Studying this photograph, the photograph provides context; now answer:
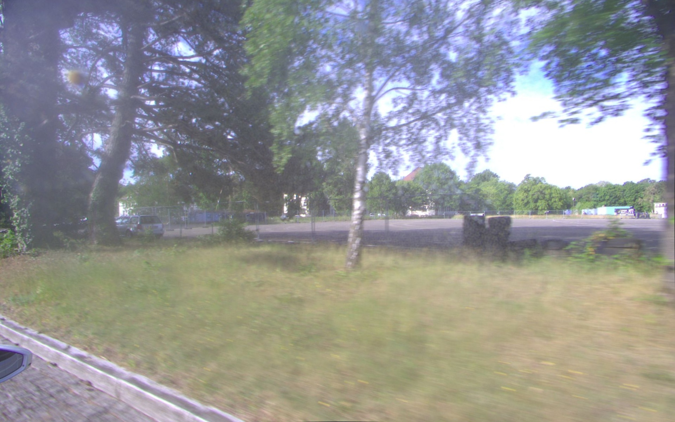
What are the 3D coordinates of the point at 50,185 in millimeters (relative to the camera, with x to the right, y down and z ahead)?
(-8725, -919, 10485)

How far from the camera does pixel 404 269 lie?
6.90 metres

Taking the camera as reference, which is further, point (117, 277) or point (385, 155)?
point (385, 155)

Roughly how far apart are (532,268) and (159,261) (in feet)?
26.8

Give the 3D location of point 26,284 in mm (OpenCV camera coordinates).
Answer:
(-5473, 1135, 6057)

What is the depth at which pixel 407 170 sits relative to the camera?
7.67 meters

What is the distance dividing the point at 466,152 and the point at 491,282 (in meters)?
3.33

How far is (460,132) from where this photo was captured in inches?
287

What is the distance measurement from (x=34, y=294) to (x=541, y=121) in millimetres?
8158

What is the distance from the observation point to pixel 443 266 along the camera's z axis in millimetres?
6904

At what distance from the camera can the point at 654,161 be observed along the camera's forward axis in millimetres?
5702

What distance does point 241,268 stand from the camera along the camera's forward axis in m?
7.83

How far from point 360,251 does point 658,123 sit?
4836 mm

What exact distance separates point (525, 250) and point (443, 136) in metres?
3.43

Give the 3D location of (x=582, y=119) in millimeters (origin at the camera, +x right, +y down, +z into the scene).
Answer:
(3597, -1392, 5074)

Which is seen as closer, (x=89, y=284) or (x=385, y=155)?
(x=89, y=284)

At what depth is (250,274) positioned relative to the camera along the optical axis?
7346mm

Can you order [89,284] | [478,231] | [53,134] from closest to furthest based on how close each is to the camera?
[89,284] → [478,231] → [53,134]

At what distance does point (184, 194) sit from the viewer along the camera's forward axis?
20.0 metres

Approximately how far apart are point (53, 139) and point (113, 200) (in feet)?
9.38

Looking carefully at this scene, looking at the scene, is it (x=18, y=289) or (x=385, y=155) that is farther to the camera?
(x=385, y=155)

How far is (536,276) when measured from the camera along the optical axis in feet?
20.9

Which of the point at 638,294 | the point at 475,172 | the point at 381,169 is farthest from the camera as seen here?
the point at 381,169
